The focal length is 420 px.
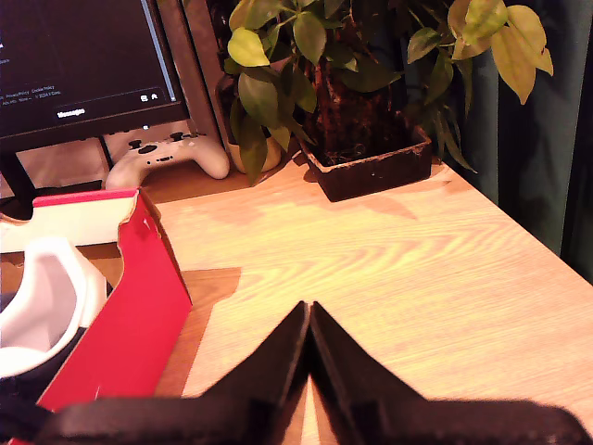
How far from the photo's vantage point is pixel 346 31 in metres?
0.396

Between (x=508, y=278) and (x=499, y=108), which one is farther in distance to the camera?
(x=499, y=108)

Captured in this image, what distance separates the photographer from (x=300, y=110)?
46.5cm

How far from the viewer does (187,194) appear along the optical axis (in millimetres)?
531

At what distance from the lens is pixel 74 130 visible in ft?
1.392

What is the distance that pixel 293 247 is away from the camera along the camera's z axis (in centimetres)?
39.4

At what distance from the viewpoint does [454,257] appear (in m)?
0.341

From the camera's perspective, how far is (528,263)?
1.047 ft

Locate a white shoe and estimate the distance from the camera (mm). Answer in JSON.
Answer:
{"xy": [46, 307], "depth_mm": 267}

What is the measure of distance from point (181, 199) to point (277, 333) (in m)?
0.444

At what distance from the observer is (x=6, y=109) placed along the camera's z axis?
413 millimetres

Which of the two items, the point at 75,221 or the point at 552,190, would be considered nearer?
the point at 75,221

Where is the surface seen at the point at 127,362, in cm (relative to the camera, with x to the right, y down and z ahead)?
(-10.5, 8.4, 25.4)

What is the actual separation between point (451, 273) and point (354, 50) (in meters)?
0.230

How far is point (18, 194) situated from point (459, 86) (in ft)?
1.869

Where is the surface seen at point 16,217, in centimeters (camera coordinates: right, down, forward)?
(-36.1, -0.7, 53.5)

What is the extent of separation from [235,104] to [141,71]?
107 mm
